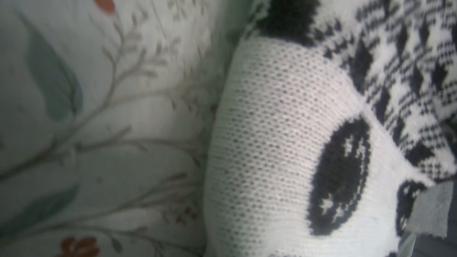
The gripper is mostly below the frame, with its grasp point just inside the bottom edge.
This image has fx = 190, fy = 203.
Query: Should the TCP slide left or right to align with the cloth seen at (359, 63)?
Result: Right.
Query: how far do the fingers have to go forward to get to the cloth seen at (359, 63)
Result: Around 0.038m.
